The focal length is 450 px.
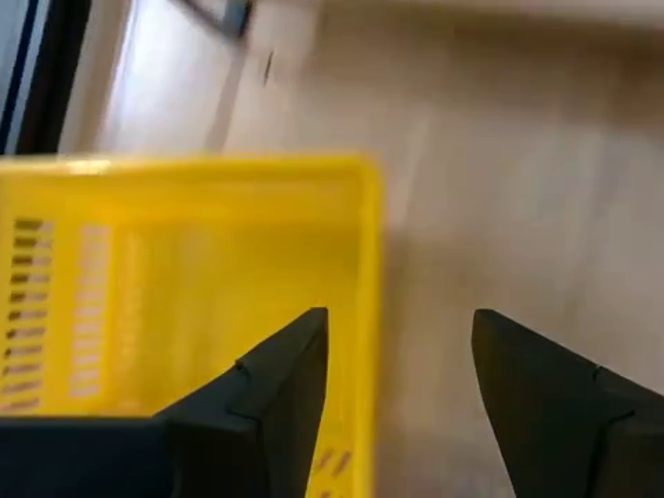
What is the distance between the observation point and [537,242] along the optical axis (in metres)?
0.158

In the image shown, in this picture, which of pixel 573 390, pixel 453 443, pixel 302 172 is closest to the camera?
pixel 573 390

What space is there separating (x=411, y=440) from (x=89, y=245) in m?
0.158

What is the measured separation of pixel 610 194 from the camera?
0.150 meters

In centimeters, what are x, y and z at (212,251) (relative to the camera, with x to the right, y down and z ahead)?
(-5.2, 0.1, 20.2)

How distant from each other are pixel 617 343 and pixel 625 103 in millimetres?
85

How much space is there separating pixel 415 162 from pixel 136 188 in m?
0.105

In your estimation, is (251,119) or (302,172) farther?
(251,119)

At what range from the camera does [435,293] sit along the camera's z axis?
0.558 ft

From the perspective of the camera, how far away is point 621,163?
0.488 feet

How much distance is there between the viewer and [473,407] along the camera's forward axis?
164mm

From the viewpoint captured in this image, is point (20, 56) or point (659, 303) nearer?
point (659, 303)

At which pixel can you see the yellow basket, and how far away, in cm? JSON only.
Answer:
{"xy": [172, 277], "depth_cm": 20.8}

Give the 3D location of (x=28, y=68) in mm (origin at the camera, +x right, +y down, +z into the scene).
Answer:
(-146, -87, 227)

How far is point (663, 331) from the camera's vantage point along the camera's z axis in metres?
0.143

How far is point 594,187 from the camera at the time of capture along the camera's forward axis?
5.97 inches

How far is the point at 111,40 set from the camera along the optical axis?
0.231 m

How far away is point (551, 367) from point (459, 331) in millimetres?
98
